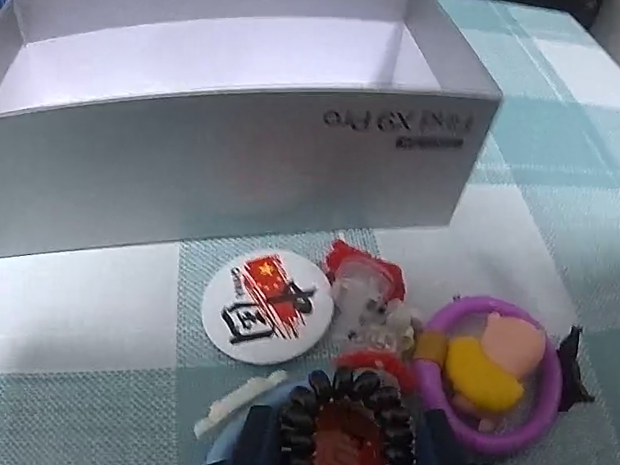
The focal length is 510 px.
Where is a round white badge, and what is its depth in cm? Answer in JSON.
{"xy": [265, 307], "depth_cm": 15.5}
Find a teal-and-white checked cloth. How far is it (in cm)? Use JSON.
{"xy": [1, 403], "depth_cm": 13.0}
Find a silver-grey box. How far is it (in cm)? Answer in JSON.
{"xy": [161, 107], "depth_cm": 12.2}
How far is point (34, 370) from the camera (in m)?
0.138
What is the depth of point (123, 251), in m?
0.166
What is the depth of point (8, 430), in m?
0.126
